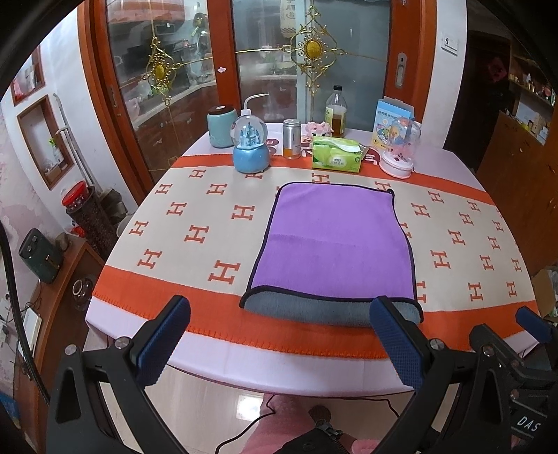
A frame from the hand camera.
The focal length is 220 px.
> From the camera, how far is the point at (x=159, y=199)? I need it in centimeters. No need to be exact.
The depth is 51 centimeters.
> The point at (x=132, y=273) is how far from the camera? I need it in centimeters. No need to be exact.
I'd estimate 36 centimeters.
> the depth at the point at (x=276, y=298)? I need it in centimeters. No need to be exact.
31 centimeters.
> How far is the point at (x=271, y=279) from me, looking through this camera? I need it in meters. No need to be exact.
Somewhere near 0.35 meters.
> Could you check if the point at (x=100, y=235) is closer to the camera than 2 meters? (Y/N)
Y
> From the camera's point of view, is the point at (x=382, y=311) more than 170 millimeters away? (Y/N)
N
